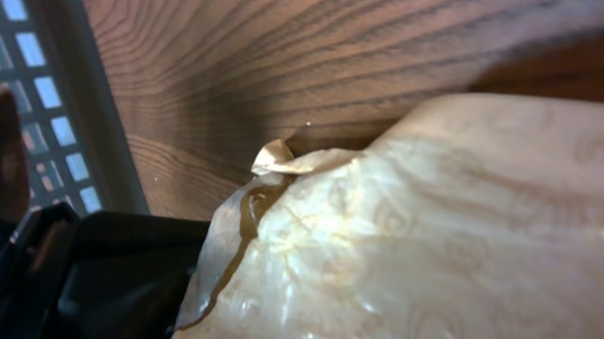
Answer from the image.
Which of these two is further from the camera: pixel (198, 72), pixel (576, 137)?
Farther: pixel (198, 72)
How much distance separates the camera from pixel (69, 134)?
29.9 centimeters, roughly.
Could you check which is nearer to the camera, pixel (512, 209) or pixel (85, 263)?
Pixel (512, 209) is in front.
In this picture, how far from the camera is pixel (491, 95)?
Around 7.8 centimeters.
What distance separates pixel (576, 137) from pixel (69, 134)?
About 36.3 centimeters apart.
What's the z-distance of pixel (451, 293) from the camera?
About 7.0 centimeters from the camera.
